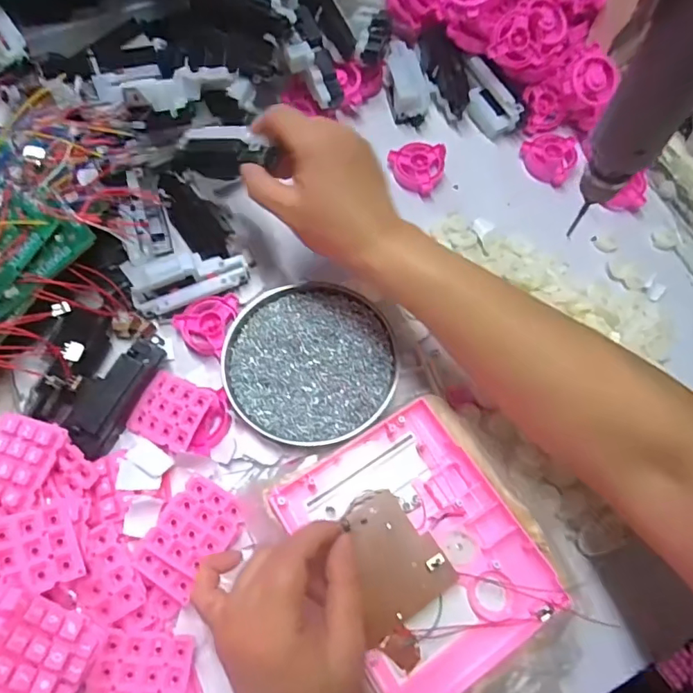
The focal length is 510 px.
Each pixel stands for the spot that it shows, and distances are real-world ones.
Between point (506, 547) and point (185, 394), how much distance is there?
9.97 inches

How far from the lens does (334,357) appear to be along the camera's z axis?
0.40 metres

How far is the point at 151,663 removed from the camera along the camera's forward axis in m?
0.32

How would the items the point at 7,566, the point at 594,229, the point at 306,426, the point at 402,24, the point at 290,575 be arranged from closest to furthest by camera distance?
the point at 290,575, the point at 7,566, the point at 306,426, the point at 594,229, the point at 402,24

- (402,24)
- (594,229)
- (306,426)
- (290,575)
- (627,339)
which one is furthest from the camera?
(402,24)

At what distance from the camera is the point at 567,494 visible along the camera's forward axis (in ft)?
1.24

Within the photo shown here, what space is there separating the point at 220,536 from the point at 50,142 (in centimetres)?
33.0

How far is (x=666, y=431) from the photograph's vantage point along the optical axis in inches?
10.82

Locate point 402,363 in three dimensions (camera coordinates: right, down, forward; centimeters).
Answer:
(4.7, 1.4, 42.9)

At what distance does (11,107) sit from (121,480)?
30.6 cm

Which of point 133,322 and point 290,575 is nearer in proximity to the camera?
point 290,575

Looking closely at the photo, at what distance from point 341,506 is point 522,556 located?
125mm

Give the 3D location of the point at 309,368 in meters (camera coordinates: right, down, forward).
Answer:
(-0.029, 0.017, 0.403)

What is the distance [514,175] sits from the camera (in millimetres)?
514

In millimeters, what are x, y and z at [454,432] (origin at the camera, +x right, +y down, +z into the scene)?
(78, 62, 368)

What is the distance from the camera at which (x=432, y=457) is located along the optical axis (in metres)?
0.37

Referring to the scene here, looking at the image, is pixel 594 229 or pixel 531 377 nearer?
pixel 531 377

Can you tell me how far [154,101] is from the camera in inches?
16.42

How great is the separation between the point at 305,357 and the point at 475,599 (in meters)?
0.21

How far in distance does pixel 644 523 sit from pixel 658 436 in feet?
0.16

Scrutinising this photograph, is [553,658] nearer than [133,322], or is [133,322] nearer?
[553,658]

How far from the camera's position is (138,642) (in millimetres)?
326

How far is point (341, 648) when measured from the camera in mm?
269
